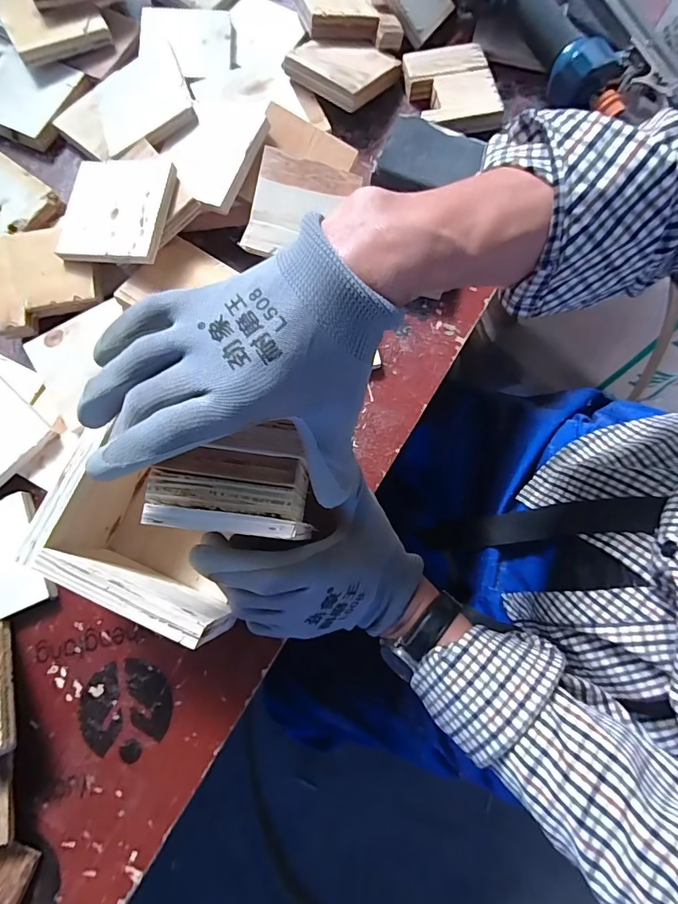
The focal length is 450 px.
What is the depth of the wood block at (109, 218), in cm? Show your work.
Edge pixels: (65, 210), (169, 210)
Real size ≈ 8.9 cm
Apparent size = 169 − 65 = 104 px
Distance from the camera = focal length × real size / apparent size = 450 × 8.9 / 104 = 38.5 cm
